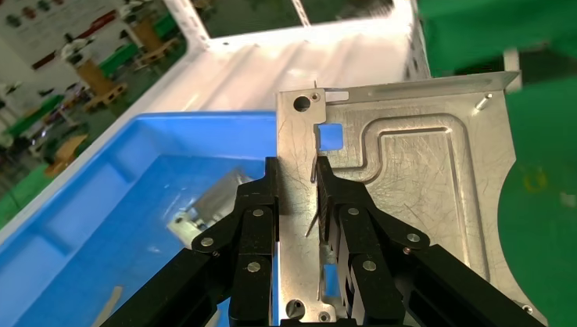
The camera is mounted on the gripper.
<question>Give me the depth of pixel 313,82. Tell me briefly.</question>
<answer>The estimated depth of pixel 313,82 from the camera is 57.0 centimeters.</answer>
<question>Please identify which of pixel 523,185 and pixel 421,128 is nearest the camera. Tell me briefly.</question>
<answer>In the depth comparison of pixel 523,185 and pixel 421,128, the closer one is pixel 421,128.</answer>
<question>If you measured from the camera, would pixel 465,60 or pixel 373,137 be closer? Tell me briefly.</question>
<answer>Between pixel 373,137 and pixel 465,60, the nearer to the camera turns out to be pixel 373,137.</answer>
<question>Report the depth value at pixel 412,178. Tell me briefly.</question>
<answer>Pixel 412,178 lies at roughly 18.2 centimeters from the camera.</answer>
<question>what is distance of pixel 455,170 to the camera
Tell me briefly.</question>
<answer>Pixel 455,170 lies at roughly 18.0 centimeters from the camera.</answer>
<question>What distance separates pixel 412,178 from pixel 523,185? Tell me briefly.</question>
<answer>The distance of pixel 412,178 from pixel 523,185 is about 56.6 centimeters.</answer>
